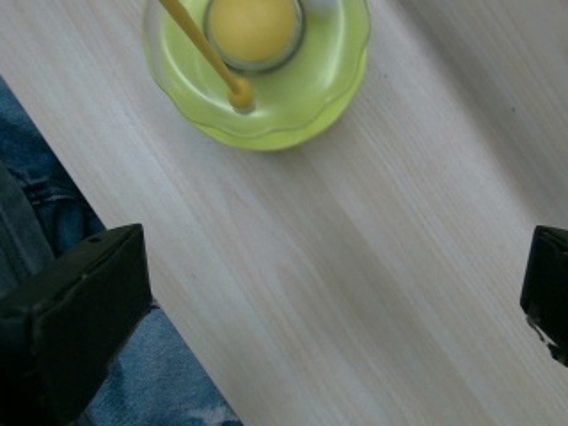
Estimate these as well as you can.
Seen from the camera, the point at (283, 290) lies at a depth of 0.198 meters.
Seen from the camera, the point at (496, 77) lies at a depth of 0.182 meters.
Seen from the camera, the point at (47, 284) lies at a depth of 0.066 meters.
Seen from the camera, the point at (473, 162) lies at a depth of 0.185 meters.
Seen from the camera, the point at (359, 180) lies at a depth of 0.191 meters.
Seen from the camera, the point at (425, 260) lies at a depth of 0.189 meters.
